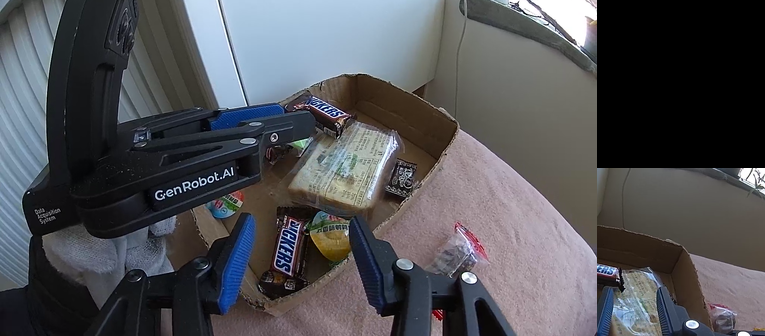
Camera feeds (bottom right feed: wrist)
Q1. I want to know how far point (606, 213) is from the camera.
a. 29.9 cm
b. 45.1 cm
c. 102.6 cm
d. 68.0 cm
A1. d

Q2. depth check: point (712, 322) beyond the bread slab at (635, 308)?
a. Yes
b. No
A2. a

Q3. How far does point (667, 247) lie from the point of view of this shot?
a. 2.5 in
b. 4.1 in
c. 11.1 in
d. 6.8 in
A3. c

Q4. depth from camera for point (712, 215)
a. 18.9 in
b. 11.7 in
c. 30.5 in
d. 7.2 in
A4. c

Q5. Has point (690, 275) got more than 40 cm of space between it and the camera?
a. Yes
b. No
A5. b

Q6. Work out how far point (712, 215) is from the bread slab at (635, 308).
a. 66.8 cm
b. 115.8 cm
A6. a

